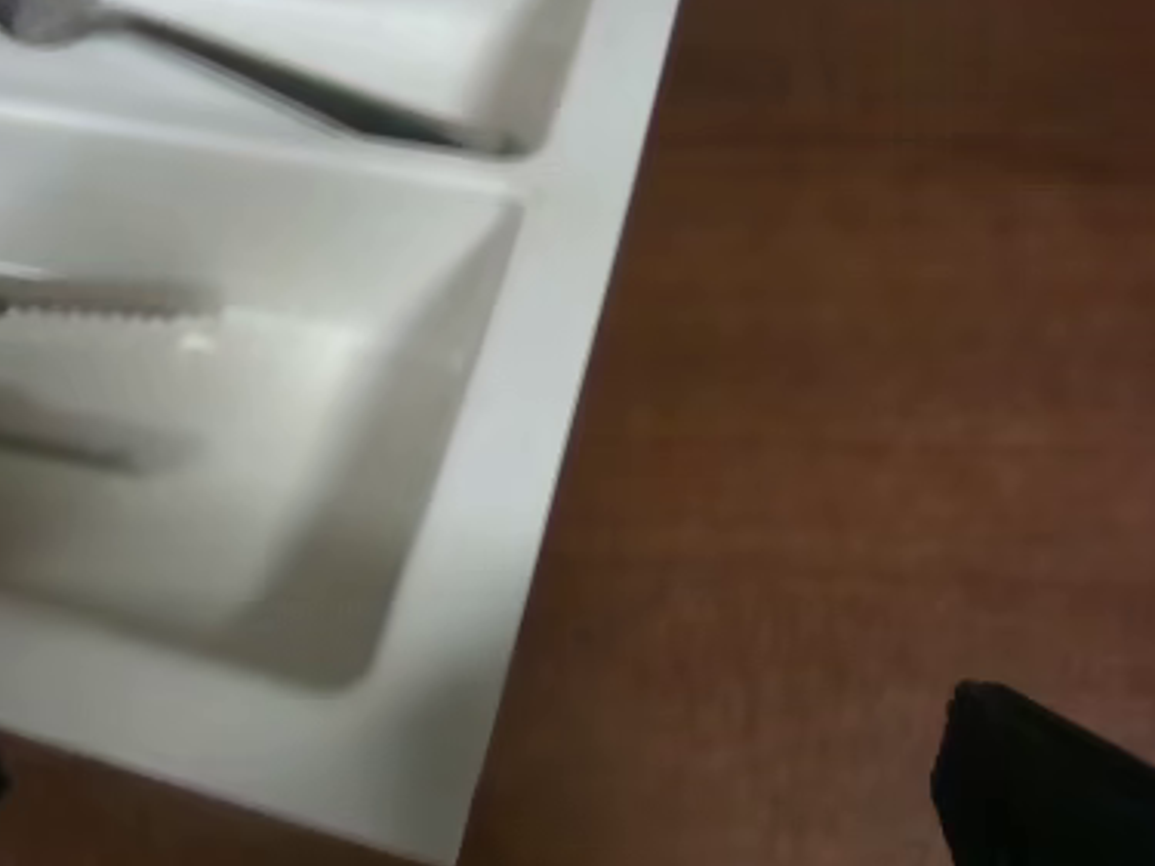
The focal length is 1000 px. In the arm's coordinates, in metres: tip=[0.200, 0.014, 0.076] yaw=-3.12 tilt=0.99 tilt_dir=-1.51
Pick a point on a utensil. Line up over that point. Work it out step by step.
Utensil: pixel (47, 10)
Going straight down, the gripper lands at: (470, 792)
Gap right in the picture ~ -0.123 m
Gap up in the picture ~ 0.216 m
Picture right, in the arm's axes = (cos(yaw), sin(yaw)) = (cos(-3.12), sin(-3.12)) = (-1.000, -0.022)
Picture up, in the arm's axes = (-sin(yaw), cos(yaw)) = (0.022, -1.000)
Move = gap right * picture right + gap up * picture up = -0.123 * (-1.000, -0.022) + 0.216 * (0.022, -1.000) = (0.128, -0.213) m
Target = tip + move = (0.200, 0.014) + (0.128, -0.213) = (0.328, -0.199) m
Distance to move = sqrt(0.128**2 + (-0.213)**2) = 0.249 m
Already lined up (within 0.02 m)? 0.249 >= 0.02, so no
